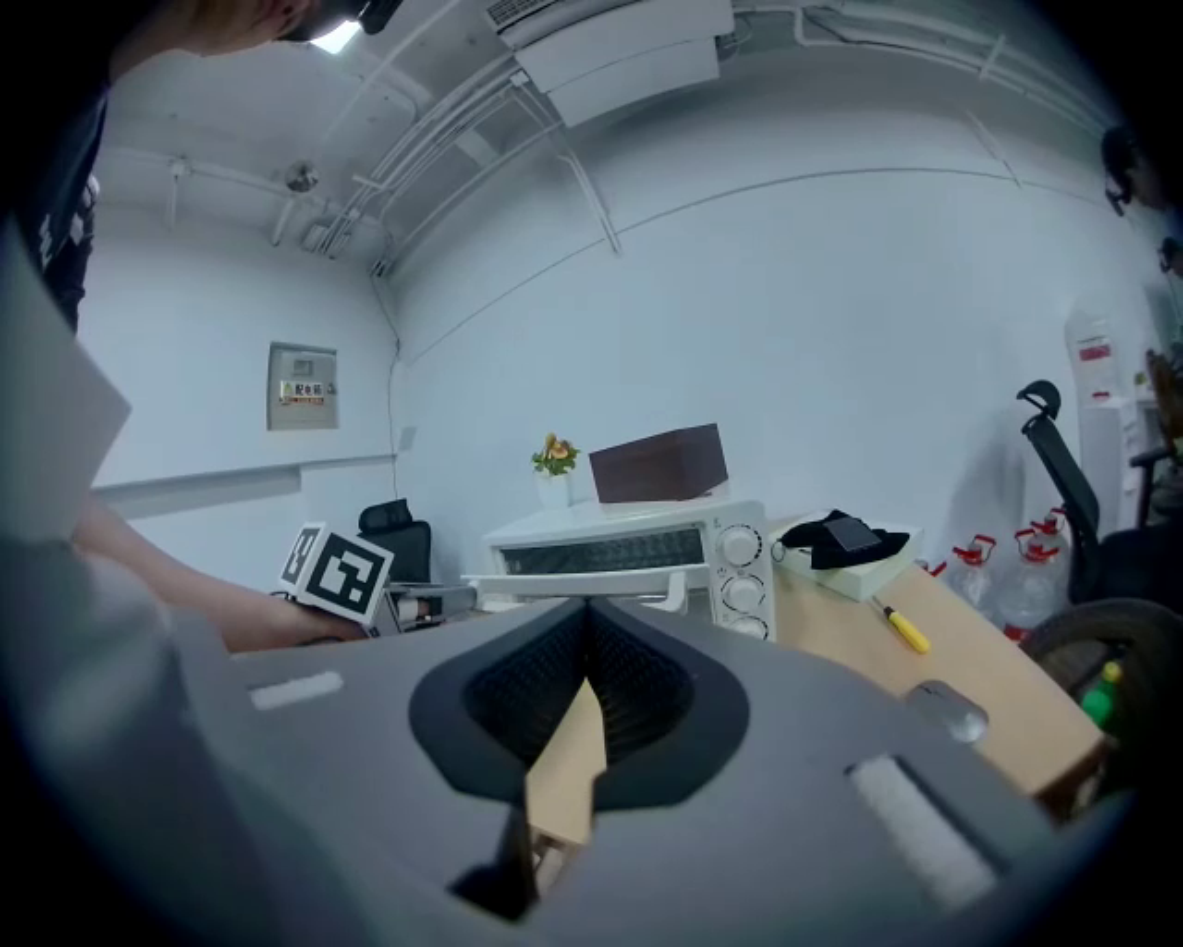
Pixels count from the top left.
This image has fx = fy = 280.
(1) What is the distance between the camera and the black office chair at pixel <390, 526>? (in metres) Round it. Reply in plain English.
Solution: It's about 1.40 meters away.
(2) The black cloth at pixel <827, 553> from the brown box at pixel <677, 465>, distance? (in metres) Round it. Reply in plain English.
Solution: Best guess: 0.40 meters.
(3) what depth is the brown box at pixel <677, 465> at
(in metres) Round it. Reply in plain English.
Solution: It's roughly 0.37 meters from the lens.
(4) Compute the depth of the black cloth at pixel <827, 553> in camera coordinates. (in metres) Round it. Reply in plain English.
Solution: I'd estimate 0.45 meters.
